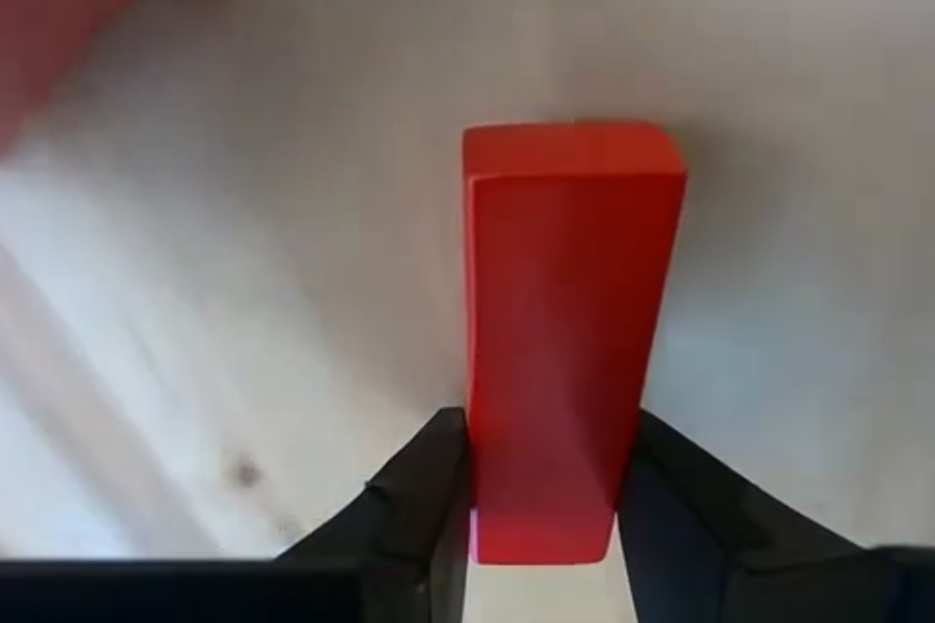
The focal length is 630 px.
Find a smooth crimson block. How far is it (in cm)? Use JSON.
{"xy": [573, 184], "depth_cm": 6.5}
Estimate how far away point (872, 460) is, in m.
0.11
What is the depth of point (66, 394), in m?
0.11
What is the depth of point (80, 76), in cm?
8.0
